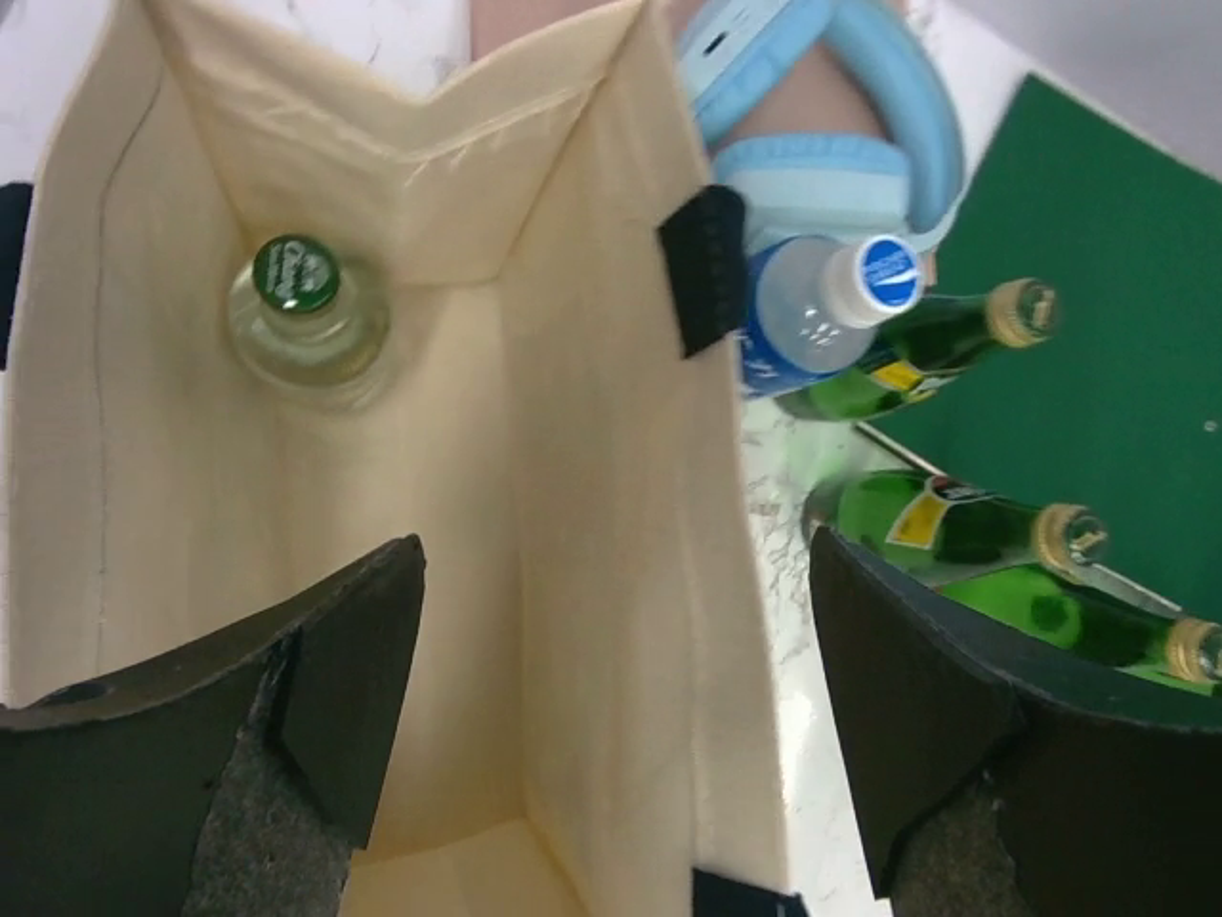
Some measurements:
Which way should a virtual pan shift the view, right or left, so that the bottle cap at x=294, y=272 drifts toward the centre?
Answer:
left
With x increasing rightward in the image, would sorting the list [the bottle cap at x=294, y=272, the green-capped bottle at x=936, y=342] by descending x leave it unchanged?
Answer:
no
